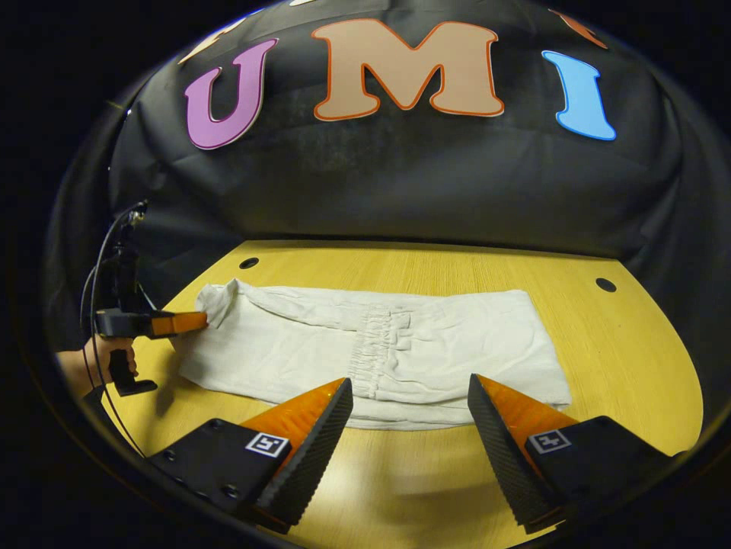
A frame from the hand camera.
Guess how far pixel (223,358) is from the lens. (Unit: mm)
The depth is 297 millimetres.
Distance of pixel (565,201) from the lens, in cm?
Roughly 36.5 centimetres.
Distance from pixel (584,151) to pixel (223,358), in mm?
That's roughly 777 millimetres.
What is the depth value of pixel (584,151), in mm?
The depth is 280 millimetres.
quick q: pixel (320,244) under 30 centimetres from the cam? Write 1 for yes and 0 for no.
0
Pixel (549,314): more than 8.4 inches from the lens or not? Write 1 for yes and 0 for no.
1
